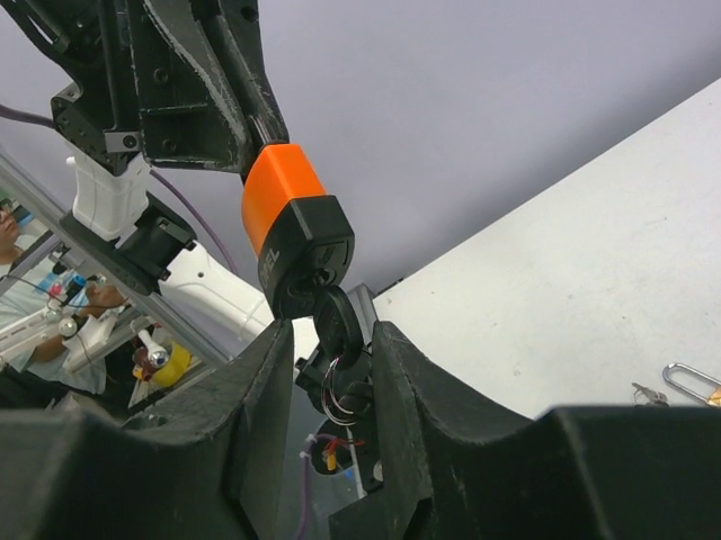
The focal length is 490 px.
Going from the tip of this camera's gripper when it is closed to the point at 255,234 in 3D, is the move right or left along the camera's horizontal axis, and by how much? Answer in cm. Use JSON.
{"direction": "left", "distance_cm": 2.4}

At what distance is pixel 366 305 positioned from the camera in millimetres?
821

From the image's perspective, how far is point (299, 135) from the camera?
716 mm

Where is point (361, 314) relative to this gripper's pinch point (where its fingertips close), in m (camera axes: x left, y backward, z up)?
(-0.009, -0.665, -0.056)

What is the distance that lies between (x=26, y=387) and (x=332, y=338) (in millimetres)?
2545

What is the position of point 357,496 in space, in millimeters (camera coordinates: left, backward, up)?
(4, -572, -266)

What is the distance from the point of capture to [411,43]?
0.681 meters

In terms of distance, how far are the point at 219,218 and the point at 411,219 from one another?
0.314 meters

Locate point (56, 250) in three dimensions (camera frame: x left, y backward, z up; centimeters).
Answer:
(58.8, -91.8, 3.8)

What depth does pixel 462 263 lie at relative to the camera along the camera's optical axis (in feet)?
2.531

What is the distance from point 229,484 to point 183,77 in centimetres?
19.0

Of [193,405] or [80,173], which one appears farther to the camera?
[80,173]

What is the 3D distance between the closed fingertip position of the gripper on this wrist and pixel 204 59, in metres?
0.113

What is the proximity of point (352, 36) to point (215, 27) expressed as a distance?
518mm

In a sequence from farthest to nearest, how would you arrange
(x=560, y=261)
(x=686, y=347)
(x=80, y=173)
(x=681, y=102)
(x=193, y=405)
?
(x=681, y=102) → (x=560, y=261) → (x=686, y=347) → (x=80, y=173) → (x=193, y=405)

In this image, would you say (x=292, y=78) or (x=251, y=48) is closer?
(x=251, y=48)

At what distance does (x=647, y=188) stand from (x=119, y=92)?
668 mm

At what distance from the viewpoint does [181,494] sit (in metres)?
0.051

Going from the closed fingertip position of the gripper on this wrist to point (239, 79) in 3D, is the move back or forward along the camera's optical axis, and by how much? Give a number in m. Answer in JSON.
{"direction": "forward", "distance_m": 0.032}

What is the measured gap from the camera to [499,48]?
27.89 inches

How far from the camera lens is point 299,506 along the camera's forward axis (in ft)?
1.991

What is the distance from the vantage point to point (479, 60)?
2.329ft

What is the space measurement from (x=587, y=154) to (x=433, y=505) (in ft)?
2.862

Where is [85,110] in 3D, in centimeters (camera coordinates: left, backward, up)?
(17.8, -30.6, 10.3)

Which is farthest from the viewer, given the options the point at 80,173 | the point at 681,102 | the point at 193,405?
the point at 681,102

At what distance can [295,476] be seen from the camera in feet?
2.121
